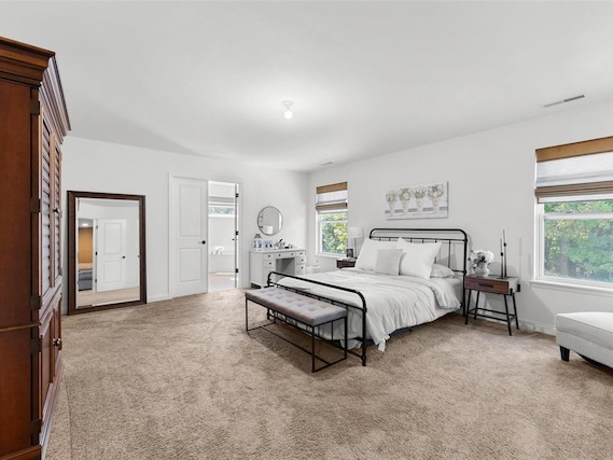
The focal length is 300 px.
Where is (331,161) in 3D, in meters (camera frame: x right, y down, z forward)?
(0.47, -1.32, 5.82)

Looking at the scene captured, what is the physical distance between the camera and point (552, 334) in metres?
3.47

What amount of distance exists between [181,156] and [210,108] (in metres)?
2.27

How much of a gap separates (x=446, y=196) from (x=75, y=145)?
213 inches

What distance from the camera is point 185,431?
1827mm

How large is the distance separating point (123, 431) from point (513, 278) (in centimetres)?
404

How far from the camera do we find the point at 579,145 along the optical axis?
10.9 feet

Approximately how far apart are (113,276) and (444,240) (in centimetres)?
506

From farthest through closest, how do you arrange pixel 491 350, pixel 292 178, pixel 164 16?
pixel 292 178, pixel 491 350, pixel 164 16

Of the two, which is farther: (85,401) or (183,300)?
(183,300)

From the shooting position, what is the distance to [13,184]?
1403mm

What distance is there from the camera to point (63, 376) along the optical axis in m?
2.45

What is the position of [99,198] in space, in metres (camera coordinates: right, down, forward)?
(-3.10, -0.47, 4.49)

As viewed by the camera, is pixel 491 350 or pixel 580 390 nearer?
pixel 580 390

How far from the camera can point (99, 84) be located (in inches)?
107

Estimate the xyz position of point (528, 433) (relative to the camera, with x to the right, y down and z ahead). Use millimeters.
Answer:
(1318, 1210, 1831)

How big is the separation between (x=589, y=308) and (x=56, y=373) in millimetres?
4893

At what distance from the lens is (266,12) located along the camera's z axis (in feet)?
6.00

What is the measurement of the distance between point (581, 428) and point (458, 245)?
2.71 metres

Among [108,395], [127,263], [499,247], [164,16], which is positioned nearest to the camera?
[164,16]

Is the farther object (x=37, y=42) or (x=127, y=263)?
(x=127, y=263)

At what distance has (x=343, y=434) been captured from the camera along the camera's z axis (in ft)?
5.93

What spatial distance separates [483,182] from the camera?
4079 millimetres
